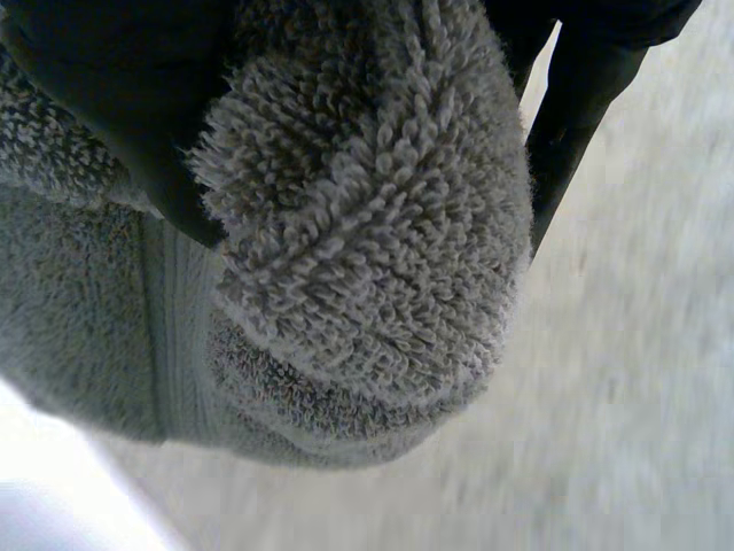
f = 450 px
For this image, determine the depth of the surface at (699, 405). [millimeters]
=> That's 443 millimeters.
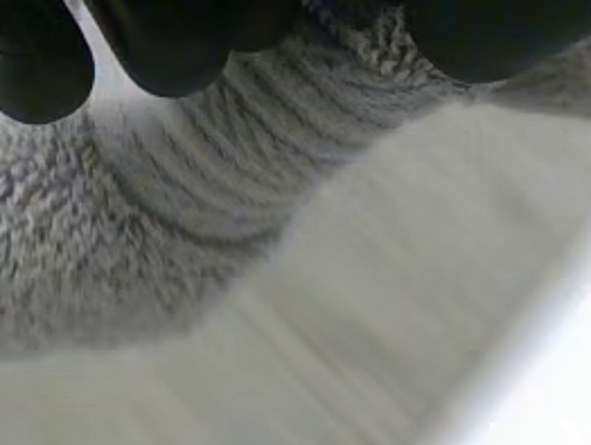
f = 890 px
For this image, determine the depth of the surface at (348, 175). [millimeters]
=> That's 707 millimeters.
